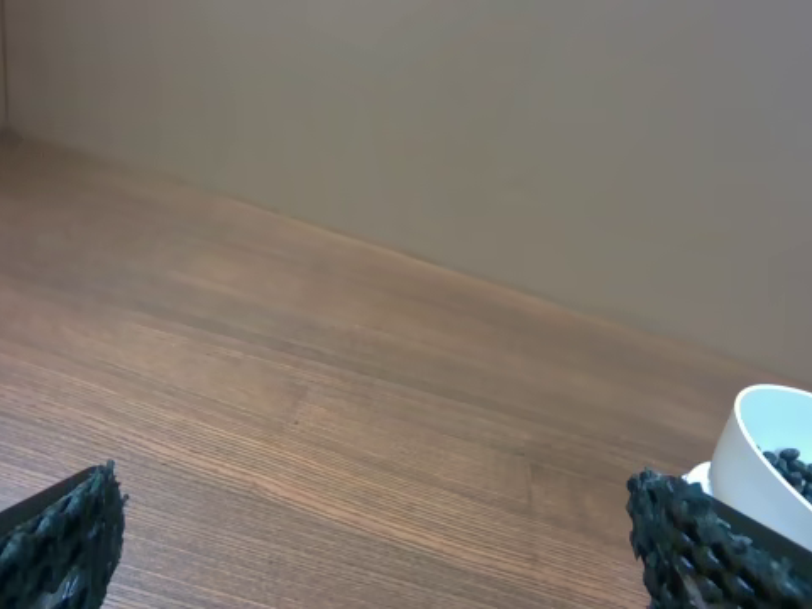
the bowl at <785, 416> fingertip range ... 36.1 cm.
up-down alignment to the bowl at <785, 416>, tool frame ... 14.5 cm down.
